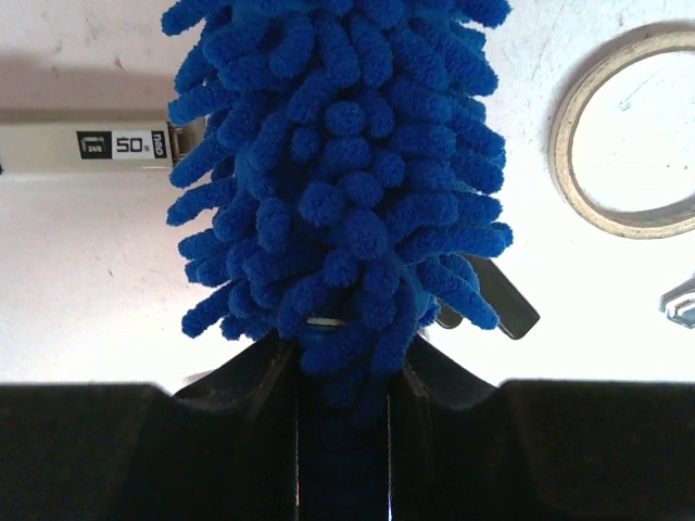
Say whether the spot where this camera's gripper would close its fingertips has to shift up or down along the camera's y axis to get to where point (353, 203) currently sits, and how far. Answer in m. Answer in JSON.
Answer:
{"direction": "up", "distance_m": 0.031}

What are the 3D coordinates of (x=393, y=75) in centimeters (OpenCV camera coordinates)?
(1.1, -4.3, 9.8)

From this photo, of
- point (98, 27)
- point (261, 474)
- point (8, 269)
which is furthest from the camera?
point (8, 269)

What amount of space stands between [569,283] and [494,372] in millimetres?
67

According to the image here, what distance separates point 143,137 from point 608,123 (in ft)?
0.722

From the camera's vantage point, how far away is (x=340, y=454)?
106 mm

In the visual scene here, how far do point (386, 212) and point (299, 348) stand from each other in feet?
0.129

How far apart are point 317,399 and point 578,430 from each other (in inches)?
3.18

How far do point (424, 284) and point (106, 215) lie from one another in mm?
223

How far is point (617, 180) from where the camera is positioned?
0.207 meters

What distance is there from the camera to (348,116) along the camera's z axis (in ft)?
0.307

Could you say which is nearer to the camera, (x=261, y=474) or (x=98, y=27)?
(x=261, y=474)

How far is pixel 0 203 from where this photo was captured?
26.4 centimetres

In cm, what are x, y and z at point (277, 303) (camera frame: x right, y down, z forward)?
(-1.8, 1.1, 10.8)

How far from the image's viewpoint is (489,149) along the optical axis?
10.5cm

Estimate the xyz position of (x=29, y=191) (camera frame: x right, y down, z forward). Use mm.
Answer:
(-195, -42, 259)

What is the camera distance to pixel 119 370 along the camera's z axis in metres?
0.292

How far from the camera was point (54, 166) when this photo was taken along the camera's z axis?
0.202m

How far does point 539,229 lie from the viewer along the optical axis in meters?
0.221

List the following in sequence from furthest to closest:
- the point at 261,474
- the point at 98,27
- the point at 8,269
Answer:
the point at 8,269, the point at 98,27, the point at 261,474

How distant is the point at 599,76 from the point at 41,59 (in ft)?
0.938

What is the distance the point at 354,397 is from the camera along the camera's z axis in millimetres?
104

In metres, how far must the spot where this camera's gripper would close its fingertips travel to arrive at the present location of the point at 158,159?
0.124

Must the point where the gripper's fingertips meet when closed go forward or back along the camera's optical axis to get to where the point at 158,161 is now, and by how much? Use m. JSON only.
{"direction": "forward", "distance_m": 0.055}

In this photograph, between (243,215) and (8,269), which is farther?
(8,269)

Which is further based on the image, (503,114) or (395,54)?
(503,114)

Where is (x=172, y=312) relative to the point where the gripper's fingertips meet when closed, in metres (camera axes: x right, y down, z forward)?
(-0.110, 0.015, 0.121)
